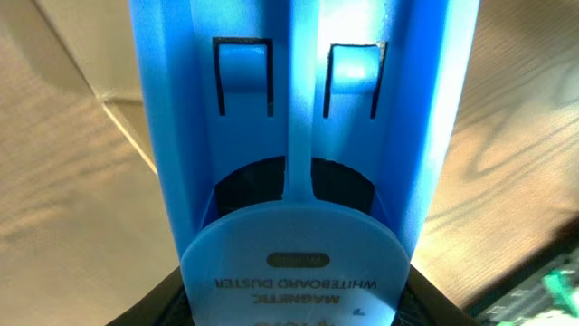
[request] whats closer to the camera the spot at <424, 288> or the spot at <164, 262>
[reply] spot at <424, 288>
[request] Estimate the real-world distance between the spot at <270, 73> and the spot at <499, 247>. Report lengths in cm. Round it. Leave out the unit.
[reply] 44
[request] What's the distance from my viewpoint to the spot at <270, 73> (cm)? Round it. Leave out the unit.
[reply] 6
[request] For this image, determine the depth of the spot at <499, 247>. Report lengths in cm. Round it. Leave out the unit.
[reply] 38
